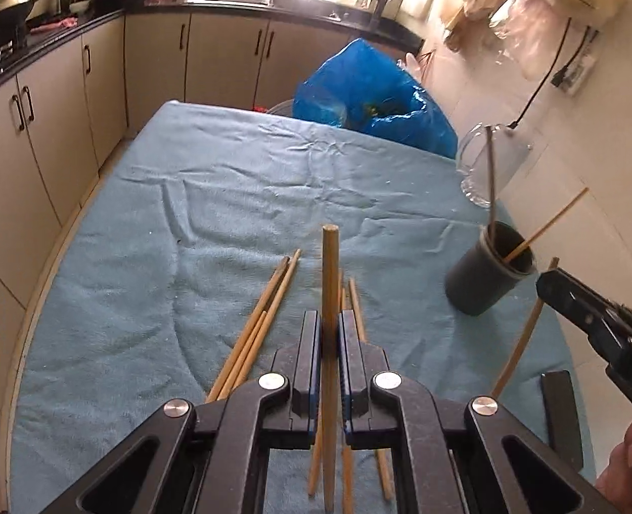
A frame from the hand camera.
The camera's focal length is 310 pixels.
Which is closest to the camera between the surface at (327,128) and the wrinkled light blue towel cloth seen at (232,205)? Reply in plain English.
It's the wrinkled light blue towel cloth seen at (232,205).

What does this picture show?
A black gripper holds a wooden stick upright over a blue-covered surface with more sticks, a dark cup and a blue plastic bag, with kitchen cabinets behind.

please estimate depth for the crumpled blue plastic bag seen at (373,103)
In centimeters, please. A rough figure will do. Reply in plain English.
Depth: 79cm.

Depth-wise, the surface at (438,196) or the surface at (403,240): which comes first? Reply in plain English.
The surface at (403,240) sits closer.

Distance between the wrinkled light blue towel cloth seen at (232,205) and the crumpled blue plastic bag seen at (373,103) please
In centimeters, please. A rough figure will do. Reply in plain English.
61cm or so.

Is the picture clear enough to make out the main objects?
Yes, the main objects are easy to make out, though the image is a little soft.

